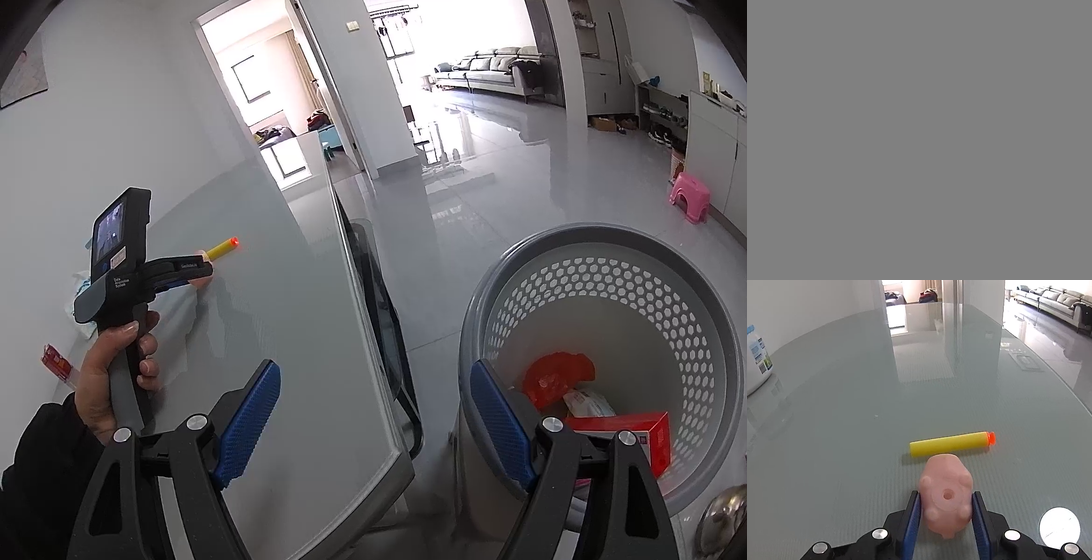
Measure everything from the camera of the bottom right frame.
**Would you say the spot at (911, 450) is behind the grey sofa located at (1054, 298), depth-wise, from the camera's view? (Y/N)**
N

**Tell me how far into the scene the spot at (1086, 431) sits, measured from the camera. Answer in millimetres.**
159 mm

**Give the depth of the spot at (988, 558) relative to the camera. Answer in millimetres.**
60 mm

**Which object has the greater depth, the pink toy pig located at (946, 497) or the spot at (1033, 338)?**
the spot at (1033, 338)

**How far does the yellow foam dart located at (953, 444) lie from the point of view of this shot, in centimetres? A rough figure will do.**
16 cm

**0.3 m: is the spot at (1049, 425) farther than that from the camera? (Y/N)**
N

